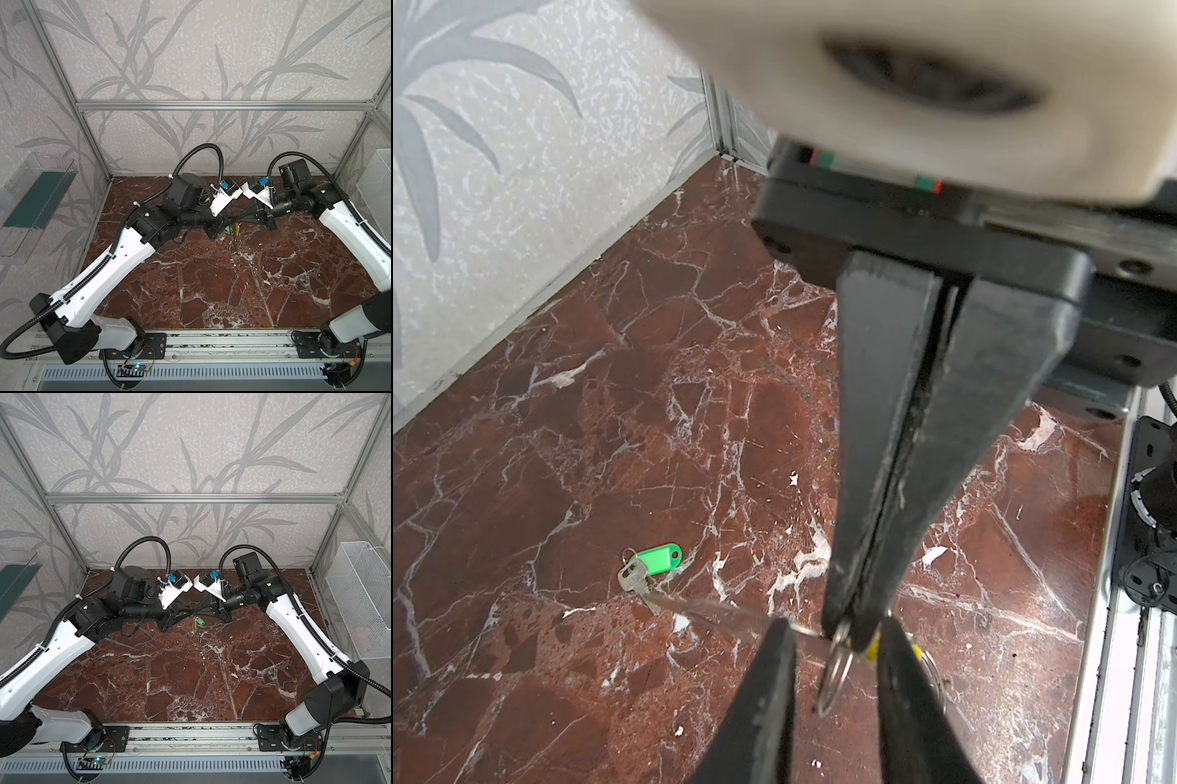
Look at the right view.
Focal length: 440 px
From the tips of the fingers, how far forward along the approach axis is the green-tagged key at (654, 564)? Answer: 0.244m
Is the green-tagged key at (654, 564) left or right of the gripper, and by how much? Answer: 0.169m to the left
